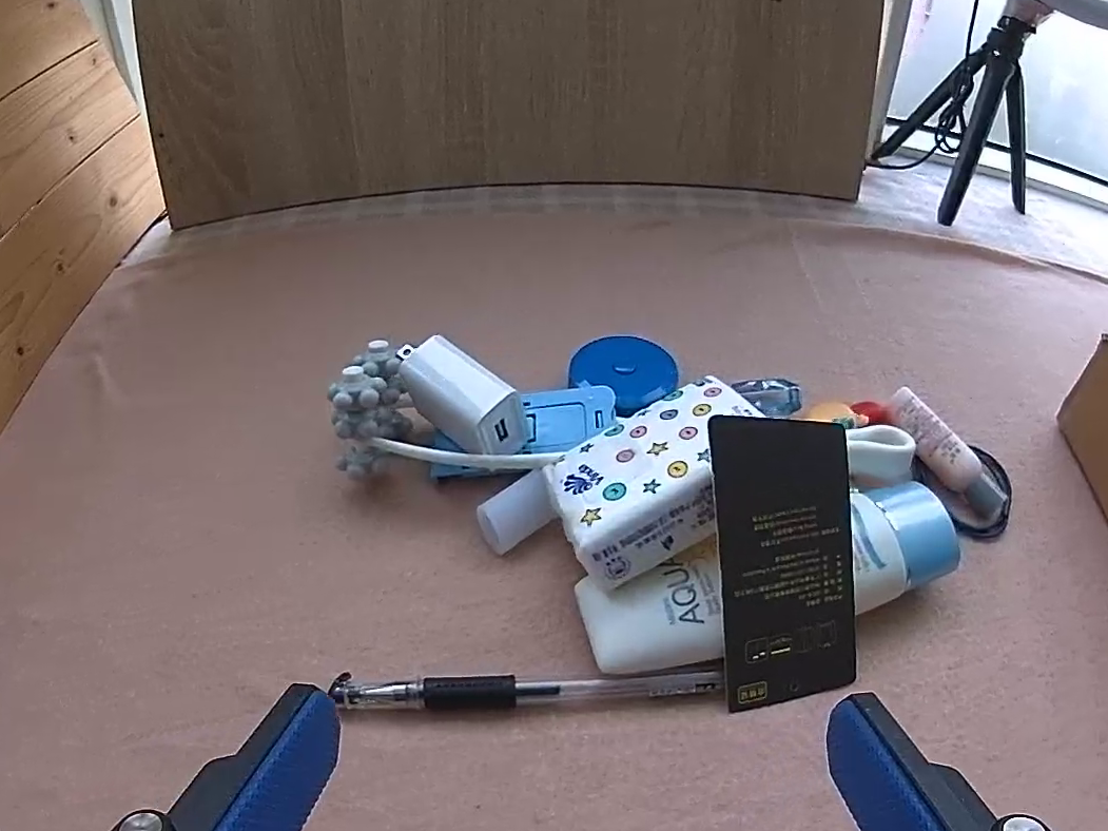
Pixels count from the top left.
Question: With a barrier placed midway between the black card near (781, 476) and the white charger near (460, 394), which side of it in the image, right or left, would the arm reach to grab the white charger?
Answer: left

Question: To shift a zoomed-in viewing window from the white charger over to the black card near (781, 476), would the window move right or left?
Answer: right

